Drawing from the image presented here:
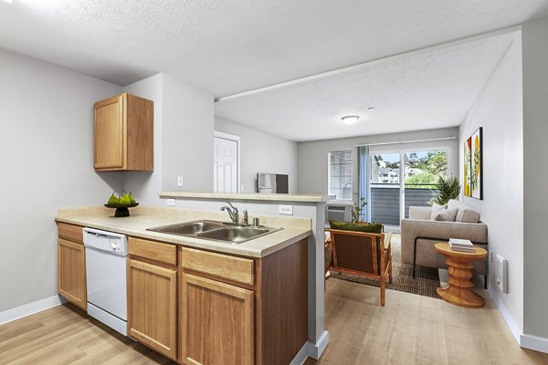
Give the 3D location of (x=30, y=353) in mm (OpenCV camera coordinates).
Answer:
(-1717, 1208, 1849)

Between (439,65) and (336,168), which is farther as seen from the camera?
(336,168)

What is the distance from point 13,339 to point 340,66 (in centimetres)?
365

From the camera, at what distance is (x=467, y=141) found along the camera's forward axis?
4191 mm

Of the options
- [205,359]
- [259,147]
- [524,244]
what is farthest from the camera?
[259,147]

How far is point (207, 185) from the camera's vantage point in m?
3.33

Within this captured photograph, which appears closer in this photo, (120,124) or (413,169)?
(120,124)

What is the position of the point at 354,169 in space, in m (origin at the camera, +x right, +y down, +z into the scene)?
(2.01, -0.33, 6.53)

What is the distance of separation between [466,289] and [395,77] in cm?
237

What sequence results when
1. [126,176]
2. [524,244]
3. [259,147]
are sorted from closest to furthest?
[524,244] → [126,176] → [259,147]

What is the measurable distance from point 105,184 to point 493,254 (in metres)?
4.26

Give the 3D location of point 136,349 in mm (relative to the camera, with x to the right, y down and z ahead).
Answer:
(-1000, 1213, 1906)

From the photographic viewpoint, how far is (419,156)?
5.92 m

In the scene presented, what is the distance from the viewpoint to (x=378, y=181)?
640 centimetres

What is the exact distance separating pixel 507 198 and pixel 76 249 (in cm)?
380

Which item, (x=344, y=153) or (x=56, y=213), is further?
(x=344, y=153)

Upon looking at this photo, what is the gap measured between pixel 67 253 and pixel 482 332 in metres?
3.65

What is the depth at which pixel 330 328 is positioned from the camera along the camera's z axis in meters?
2.17

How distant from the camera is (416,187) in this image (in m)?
5.97

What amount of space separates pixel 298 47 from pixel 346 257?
2070mm

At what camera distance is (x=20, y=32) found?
6.74ft

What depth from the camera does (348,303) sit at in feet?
8.57

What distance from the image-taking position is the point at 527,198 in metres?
1.91
